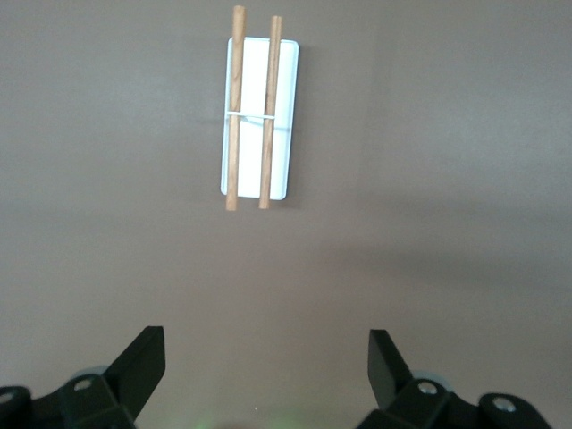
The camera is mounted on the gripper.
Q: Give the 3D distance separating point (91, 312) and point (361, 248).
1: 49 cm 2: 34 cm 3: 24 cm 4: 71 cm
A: 1
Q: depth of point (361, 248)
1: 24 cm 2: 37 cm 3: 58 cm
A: 3
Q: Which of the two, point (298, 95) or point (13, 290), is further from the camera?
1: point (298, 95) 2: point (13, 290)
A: 2
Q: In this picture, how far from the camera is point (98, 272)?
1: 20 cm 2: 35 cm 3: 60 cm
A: 3
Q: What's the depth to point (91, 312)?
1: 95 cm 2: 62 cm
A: 2
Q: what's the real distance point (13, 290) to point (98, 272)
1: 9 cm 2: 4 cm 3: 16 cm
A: 3
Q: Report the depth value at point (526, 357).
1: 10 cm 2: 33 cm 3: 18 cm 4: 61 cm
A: 4
